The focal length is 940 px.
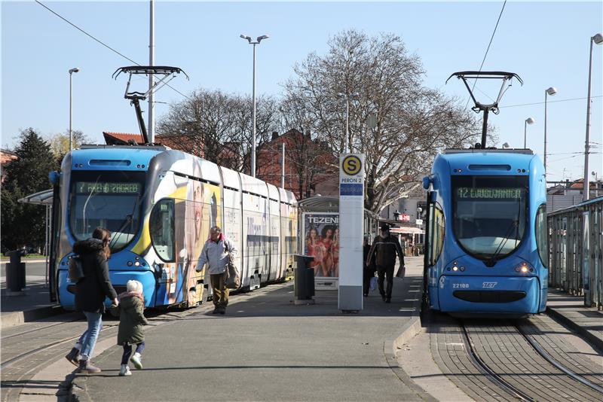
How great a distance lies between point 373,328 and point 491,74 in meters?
10.6

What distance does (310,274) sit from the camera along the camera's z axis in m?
20.8

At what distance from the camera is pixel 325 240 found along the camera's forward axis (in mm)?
25625

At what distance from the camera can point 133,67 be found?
23.3m

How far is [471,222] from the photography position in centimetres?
1738

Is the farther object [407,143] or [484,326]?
[407,143]

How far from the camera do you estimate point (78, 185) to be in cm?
1745

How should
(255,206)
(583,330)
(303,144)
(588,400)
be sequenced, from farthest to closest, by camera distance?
1. (303,144)
2. (255,206)
3. (583,330)
4. (588,400)

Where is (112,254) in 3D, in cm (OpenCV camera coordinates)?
(-340, 97, 1684)

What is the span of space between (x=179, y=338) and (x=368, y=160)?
162ft

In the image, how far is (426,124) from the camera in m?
60.3

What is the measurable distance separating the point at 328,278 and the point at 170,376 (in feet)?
51.4

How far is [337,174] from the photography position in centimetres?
6388

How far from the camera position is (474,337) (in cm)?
1533

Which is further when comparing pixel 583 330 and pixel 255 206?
pixel 255 206

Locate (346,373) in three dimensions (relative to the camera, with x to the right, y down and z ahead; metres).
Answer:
(0.50, 1.90, 10.35)

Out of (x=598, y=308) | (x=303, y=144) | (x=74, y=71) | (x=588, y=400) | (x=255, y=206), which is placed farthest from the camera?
(x=303, y=144)

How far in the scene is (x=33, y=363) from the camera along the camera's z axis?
37.6 ft

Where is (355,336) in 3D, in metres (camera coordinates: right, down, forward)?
(0.80, 2.02, 13.91)

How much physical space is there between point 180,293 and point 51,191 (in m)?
5.86

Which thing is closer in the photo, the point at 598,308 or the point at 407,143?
the point at 598,308

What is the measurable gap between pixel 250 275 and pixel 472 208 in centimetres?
1016

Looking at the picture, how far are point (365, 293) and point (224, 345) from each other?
12.2 m
